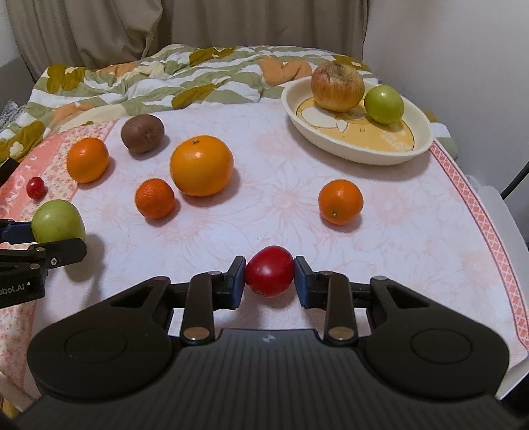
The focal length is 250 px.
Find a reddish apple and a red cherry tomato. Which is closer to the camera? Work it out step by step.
Reddish apple: at (337, 86), depth ≈ 26.9 cm
Red cherry tomato: at (269, 276), depth ≈ 12.7 cm
Comparison: 12.7 < 26.9
Closer: red cherry tomato
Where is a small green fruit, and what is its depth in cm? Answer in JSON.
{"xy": [384, 104], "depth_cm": 27.2}
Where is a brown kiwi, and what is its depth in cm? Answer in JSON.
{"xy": [142, 133], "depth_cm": 24.5}
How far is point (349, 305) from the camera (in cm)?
7.1
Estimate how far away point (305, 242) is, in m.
0.20
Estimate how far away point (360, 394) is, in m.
0.04
